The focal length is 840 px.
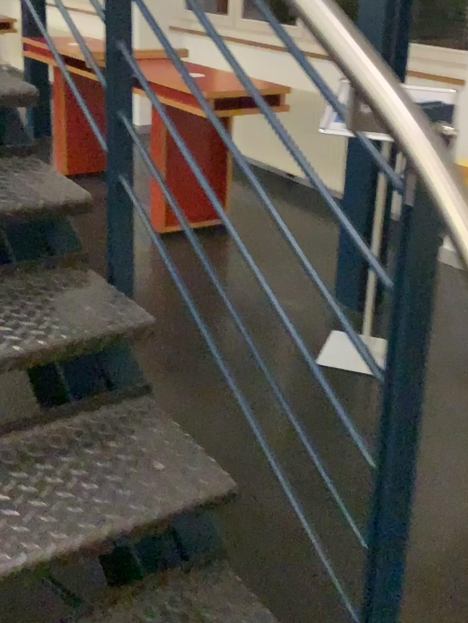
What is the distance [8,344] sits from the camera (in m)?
1.47

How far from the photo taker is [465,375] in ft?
10.4

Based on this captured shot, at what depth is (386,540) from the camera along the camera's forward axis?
3.92ft

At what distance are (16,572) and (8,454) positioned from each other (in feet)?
0.90

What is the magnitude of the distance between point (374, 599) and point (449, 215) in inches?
24.4

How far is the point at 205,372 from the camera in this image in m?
3.22

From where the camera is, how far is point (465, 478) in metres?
2.60

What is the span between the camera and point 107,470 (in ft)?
4.69

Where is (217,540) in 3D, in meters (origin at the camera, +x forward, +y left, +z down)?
(1.56, 0.03, 0.41)

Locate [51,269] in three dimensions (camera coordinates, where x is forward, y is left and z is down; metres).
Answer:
(1.76, 0.38, -0.09)

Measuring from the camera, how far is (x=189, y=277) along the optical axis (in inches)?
159

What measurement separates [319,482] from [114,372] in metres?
1.04

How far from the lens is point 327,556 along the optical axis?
2200 millimetres

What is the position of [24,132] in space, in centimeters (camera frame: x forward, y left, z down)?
(198, 50, -43)

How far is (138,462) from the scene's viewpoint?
1.46 metres
